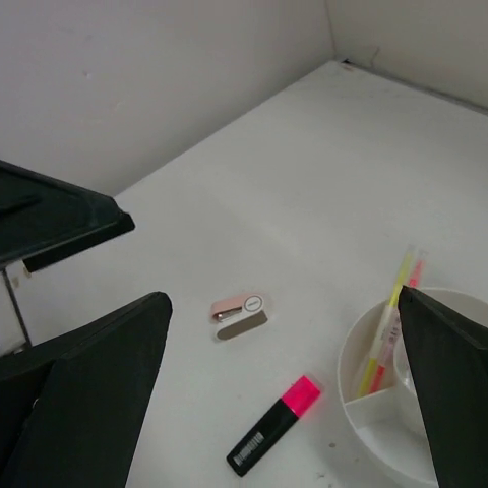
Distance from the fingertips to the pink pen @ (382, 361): 21 centimetres.
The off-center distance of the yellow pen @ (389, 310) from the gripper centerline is 8 centimetres right.
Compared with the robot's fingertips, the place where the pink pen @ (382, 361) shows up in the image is lower.
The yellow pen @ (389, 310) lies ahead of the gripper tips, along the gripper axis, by 9 centimetres.
